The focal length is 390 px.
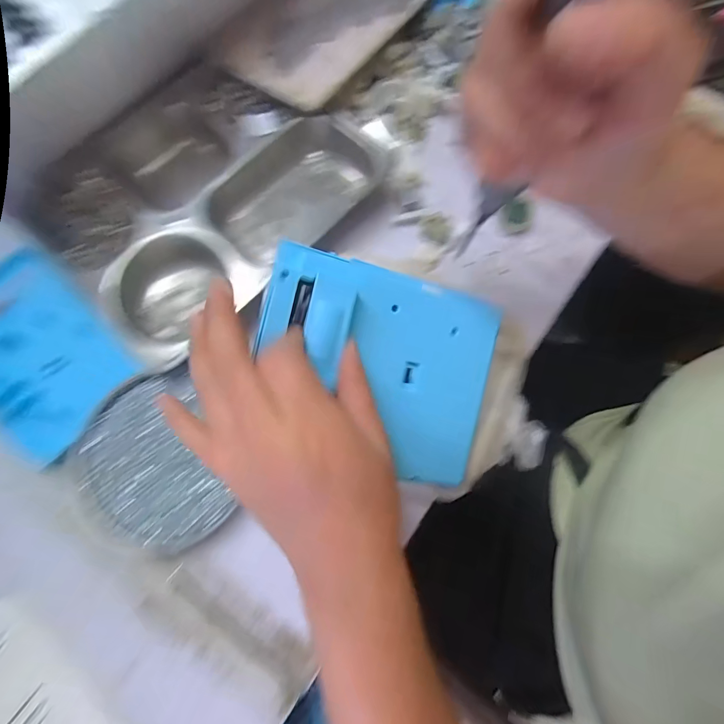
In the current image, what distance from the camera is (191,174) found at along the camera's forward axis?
387 mm

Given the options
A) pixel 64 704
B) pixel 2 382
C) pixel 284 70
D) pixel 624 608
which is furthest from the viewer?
pixel 284 70

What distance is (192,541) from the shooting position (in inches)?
11.49

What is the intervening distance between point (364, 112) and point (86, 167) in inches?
10.11

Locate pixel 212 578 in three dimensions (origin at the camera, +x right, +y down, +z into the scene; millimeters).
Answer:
(-115, 166, 300)

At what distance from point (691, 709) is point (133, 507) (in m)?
0.342

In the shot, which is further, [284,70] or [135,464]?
[284,70]

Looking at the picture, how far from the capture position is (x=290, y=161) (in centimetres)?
39.3

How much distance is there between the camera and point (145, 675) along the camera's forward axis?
0.285 m

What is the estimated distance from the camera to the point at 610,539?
24.0 centimetres

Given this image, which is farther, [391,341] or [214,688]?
[214,688]

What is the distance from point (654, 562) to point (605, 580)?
0.041 metres

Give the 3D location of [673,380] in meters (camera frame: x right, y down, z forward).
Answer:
(0.208, 0.012, 0.261)

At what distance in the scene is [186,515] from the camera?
299 millimetres

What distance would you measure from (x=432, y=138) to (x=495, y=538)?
41.5 cm

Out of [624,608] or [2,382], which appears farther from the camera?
[2,382]

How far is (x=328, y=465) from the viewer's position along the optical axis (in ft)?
0.568

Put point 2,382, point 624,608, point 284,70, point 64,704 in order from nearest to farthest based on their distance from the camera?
point 624,608 < point 64,704 < point 2,382 < point 284,70

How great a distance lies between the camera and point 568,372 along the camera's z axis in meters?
0.519

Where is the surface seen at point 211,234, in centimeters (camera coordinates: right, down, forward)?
(-13.2, -11.2, 34.2)

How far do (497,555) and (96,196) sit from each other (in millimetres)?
495

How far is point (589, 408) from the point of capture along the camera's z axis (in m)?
0.512

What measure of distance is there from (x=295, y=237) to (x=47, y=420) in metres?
0.261
